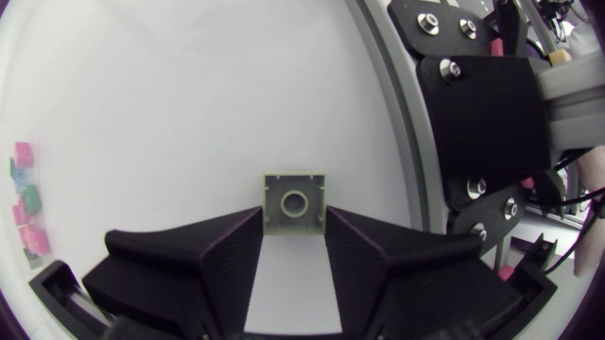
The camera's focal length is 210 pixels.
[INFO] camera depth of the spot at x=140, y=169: 12.1 cm
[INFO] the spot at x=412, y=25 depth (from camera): 8.4 cm
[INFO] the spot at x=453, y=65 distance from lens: 7.8 cm
